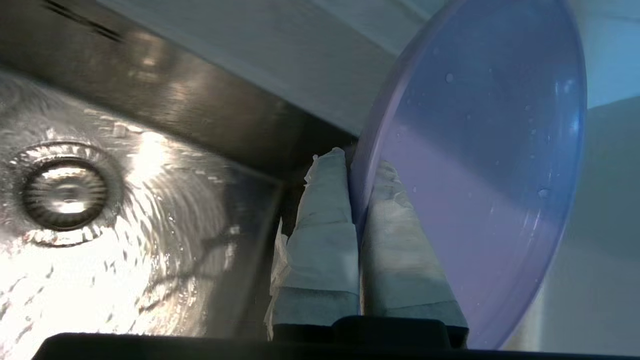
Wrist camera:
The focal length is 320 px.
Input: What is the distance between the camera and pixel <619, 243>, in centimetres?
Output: 31.1 centimetres.
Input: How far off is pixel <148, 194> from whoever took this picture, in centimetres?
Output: 40.9 centimetres.
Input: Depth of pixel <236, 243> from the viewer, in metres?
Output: 0.447 metres.
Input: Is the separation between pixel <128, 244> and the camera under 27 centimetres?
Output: No.
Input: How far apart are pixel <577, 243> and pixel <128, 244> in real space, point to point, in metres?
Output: 0.492 metres.
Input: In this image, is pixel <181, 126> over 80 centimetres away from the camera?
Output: No.
